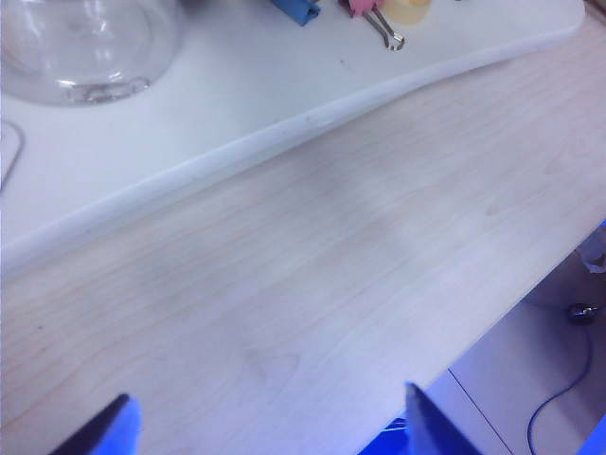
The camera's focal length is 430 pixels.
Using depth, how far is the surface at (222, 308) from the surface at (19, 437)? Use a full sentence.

The straight-line distance between the surface at (222, 308) and the surface at (19, 437) is 103 millimetres.

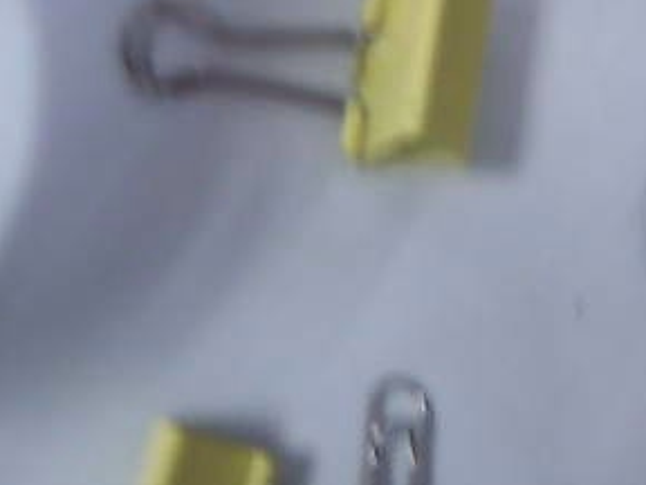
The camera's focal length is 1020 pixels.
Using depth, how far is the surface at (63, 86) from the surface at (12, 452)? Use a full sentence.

The straight-line distance between the surface at (63, 86) and the surface at (12, 452) is 51 millimetres.

